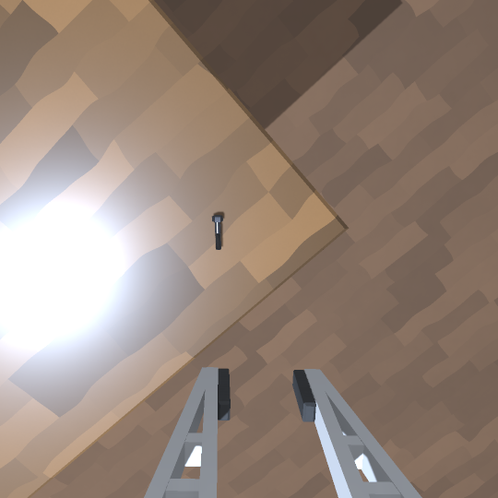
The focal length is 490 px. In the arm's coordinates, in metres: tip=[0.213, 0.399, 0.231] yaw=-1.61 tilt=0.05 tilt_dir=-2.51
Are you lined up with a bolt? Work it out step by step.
Bolt: at (218, 231)
Going straight down, the gripper lands at: (228, 229)
Offset right in the image ≈ -0.005 m
Offset up in the image ≈ 0.000 m
Image right, in the arm's axes = (cos(yaw), sin(yaw)) = (cos(-1.61), sin(-1.61)) = (-0.039, -0.999)
Image up, in the arm's axes = (-sin(yaw), cos(yaw)) = (0.999, -0.039)
Move = offset right * image right + offset up * image up = -0.005 * (-0.039, -0.999) + 0.000 * (0.999, -0.039) = (0.000, 0.005) m
Target = tip + move = (0.213, 0.399) + (0.000, 0.005) = (0.213, 0.404) m
Distance to move = sqrt(0.000^2 + 0.005^2) = 0.005 m
Lined up (within 0.02 m)? 0.005 < 0.02, so yes
